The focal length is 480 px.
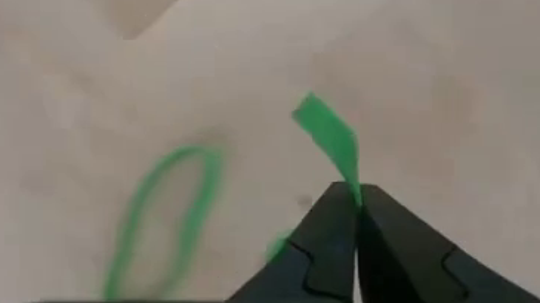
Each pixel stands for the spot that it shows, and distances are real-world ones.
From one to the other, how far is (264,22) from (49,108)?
0.295 ft

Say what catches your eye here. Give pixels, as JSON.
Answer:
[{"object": "green rubber band", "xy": [327, 132]}]

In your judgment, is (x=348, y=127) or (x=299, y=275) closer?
(x=299, y=275)

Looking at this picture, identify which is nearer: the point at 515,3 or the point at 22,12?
the point at 515,3

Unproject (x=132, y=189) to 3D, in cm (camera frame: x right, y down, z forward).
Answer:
(-5.3, 1.5, 19.6)

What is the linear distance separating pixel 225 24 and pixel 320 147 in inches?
2.31

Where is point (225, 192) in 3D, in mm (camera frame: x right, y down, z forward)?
(-17, 16, 192)

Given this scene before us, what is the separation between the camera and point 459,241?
0.607ft

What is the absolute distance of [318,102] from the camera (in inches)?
7.14

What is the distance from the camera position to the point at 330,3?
0.571 ft

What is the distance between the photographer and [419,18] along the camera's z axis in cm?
17.1

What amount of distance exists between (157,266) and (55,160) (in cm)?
5.8

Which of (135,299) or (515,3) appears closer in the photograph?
(515,3)

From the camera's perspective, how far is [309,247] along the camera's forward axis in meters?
0.07

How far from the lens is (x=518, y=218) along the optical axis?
180 millimetres

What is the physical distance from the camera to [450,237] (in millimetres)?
185

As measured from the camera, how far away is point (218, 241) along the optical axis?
19.6 centimetres

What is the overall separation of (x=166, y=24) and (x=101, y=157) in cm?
5.8
